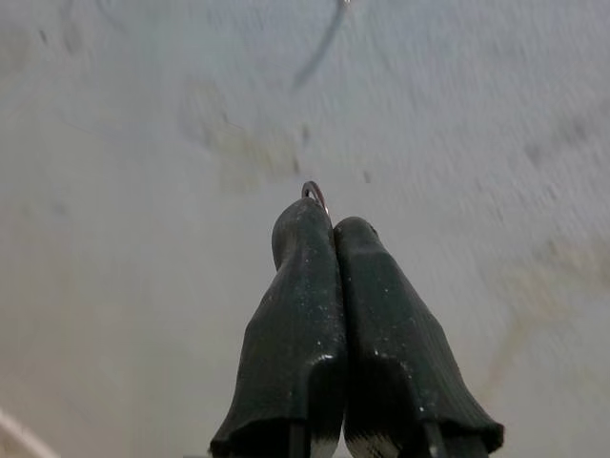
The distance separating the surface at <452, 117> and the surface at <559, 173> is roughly 65 mm.
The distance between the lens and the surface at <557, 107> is 203 mm.
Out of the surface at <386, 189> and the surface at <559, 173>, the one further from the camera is the surface at <386, 189>.
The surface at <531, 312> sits 243 mm from the camera.
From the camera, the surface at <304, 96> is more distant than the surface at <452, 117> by 36 mm.
